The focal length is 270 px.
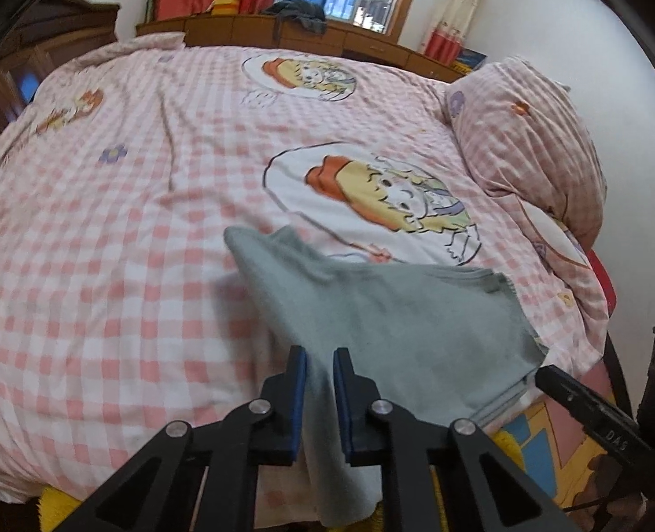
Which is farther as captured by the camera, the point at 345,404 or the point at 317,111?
the point at 317,111

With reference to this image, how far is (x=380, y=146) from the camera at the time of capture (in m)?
0.491

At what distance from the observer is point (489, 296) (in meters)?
0.271

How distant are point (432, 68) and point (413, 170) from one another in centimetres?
236.1

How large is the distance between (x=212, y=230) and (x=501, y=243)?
1.395 feet

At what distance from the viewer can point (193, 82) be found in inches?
21.01

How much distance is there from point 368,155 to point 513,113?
1.331 ft

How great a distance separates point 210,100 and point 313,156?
1.070 ft

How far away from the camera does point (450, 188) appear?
1.498ft

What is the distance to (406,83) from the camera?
82.0 cm

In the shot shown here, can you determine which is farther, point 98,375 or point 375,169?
point 375,169

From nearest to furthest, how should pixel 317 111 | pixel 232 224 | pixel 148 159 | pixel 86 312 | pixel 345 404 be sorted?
pixel 345 404 → pixel 86 312 → pixel 232 224 → pixel 148 159 → pixel 317 111

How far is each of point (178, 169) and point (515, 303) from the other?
46.6 cm

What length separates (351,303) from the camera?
21.8cm

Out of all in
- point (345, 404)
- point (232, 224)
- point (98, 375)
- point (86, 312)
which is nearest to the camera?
point (345, 404)

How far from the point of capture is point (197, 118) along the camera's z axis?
409 mm

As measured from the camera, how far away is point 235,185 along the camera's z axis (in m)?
0.317

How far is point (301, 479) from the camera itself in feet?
0.443

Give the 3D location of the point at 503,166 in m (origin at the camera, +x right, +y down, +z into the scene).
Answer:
(0.382, -0.223, 0.467)

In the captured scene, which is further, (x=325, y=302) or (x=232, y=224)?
(x=232, y=224)

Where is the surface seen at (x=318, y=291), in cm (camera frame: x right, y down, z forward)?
(-0.7, 2.0, 21.3)

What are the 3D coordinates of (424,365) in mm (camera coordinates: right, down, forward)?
(81, 81, 202)

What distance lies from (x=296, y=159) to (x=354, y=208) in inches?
5.19
